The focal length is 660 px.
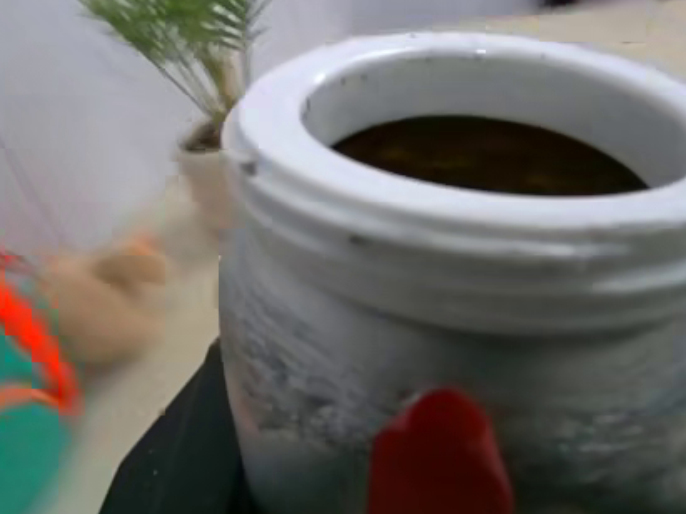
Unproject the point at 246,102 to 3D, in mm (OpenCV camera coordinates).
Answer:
(-9, -14, 60)

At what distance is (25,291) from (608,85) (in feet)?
1.239

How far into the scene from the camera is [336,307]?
54 mm

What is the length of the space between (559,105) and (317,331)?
0.111 ft

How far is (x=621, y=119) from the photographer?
0.063 meters

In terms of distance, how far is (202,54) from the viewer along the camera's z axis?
507 millimetres

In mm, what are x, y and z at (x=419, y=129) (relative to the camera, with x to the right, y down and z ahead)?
(8, -13, 69)

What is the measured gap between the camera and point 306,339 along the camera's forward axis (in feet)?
0.180

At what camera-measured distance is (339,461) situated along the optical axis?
0.183 feet

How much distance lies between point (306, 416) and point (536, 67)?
40mm

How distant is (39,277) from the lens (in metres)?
0.390

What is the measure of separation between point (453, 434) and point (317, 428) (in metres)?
0.011

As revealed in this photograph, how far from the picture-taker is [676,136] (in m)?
0.059

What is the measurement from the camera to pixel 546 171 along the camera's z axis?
0.226 feet

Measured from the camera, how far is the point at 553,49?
0.210 ft

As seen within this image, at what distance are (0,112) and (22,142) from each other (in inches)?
1.10

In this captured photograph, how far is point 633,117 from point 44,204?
0.594m

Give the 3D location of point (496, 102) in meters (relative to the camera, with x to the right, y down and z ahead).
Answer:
(0.016, -0.016, 0.067)
